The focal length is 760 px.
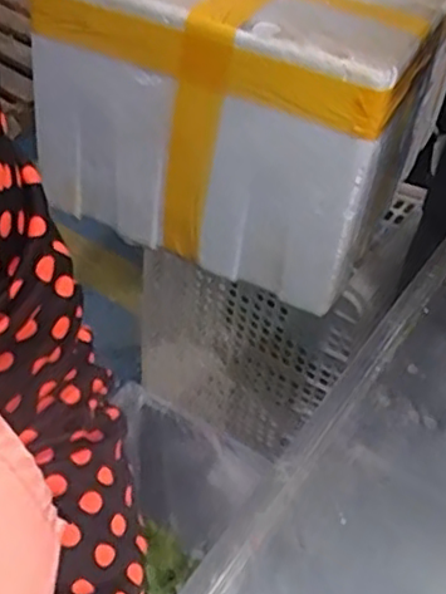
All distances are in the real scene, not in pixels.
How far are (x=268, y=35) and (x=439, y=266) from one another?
305 mm

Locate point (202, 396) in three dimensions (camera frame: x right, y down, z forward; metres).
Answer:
(-0.038, 0.191, 1.497)

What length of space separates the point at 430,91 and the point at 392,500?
2.162 feet

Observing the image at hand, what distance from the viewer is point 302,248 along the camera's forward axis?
3.054 feet

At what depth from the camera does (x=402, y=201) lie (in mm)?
1249

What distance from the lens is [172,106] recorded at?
2.927 feet

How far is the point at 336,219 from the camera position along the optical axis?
2.905ft

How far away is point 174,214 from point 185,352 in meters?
0.543

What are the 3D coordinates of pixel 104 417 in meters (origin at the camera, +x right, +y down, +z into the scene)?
(-0.057, 0.058, 0.375)

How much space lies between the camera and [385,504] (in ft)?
1.965

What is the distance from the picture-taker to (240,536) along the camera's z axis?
1.796 ft

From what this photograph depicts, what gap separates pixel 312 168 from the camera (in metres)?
0.854

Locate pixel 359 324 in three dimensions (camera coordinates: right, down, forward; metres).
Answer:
(0.195, 0.039, 1.080)

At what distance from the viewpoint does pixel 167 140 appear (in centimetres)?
92.6

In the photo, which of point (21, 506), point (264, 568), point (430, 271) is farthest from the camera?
point (430, 271)

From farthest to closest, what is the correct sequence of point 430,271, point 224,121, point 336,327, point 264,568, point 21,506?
point 336,327
point 224,121
point 430,271
point 264,568
point 21,506

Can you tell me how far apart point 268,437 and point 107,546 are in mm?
1108

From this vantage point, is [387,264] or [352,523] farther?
[387,264]

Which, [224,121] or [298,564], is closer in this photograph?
[298,564]

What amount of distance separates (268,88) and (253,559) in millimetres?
487

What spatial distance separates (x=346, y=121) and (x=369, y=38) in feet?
0.363

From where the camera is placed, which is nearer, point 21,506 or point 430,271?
point 21,506

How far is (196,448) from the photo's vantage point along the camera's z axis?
1.372 meters
